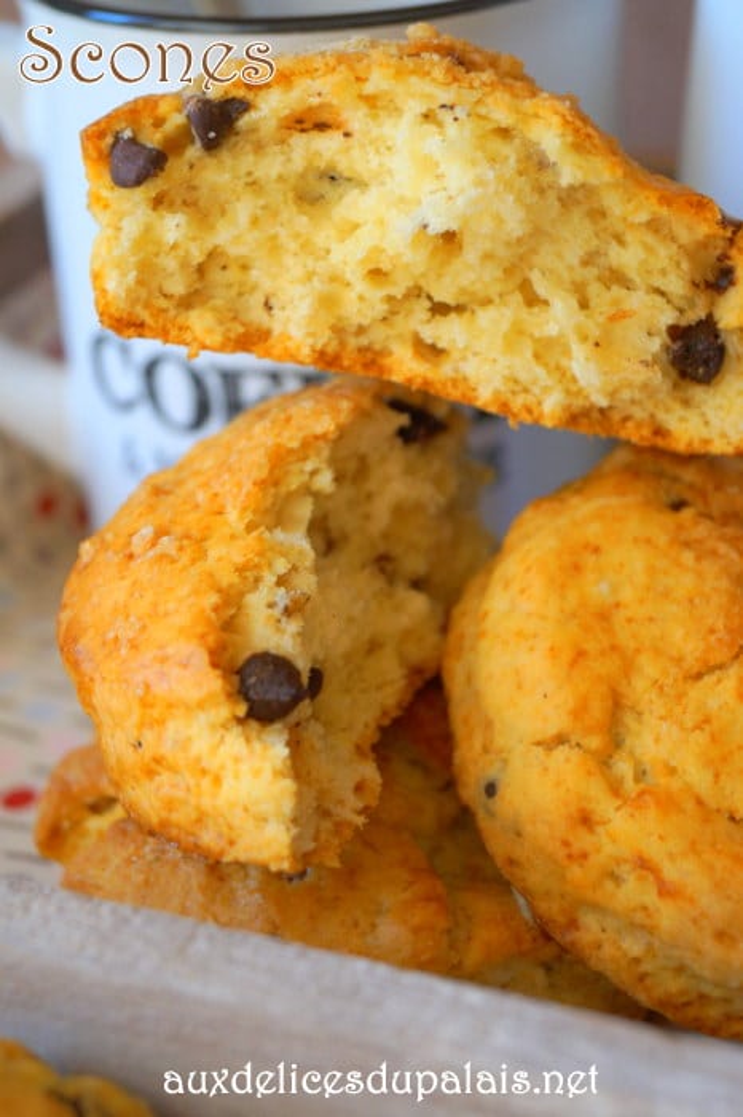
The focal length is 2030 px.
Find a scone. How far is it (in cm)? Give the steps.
Location: (353, 902)
Opposite edges: (37, 820), (640, 1012)
Size in pixels = √((640 - 37)² + (1012 - 820)²) = 633 px
True size ≈ 7.1 cm
Depth = focal length · true size / size in pixels = 2030 · 7.1 / 633 = 22.8 cm
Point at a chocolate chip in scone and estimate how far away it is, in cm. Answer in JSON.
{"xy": [275, 685], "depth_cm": 21.7}
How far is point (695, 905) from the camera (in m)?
0.212
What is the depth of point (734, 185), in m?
0.263
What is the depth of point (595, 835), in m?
0.218
